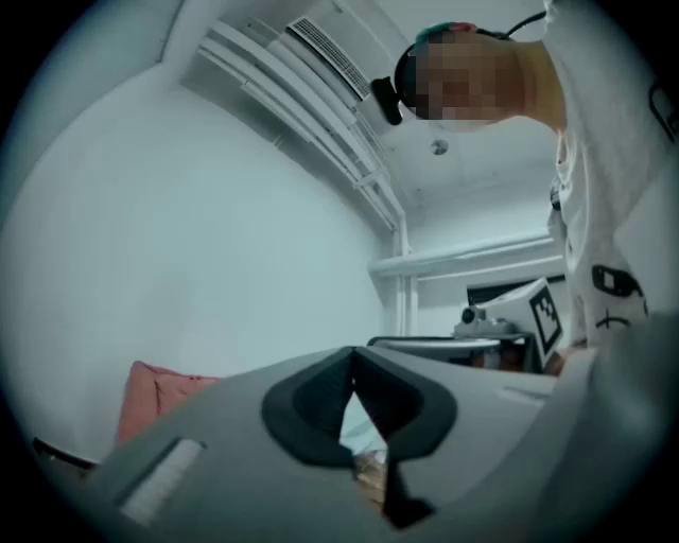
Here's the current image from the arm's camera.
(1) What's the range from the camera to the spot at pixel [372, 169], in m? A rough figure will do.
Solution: Estimated at 1.46 m.
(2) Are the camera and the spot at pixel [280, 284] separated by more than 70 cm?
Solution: Yes.
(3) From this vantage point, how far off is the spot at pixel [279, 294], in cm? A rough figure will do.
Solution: The depth is 110 cm.
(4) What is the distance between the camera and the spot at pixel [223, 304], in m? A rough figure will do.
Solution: Somewhere near 0.80 m.
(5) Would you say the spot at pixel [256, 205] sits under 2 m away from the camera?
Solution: Yes.
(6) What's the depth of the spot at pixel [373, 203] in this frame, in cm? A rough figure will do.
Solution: Around 187 cm.
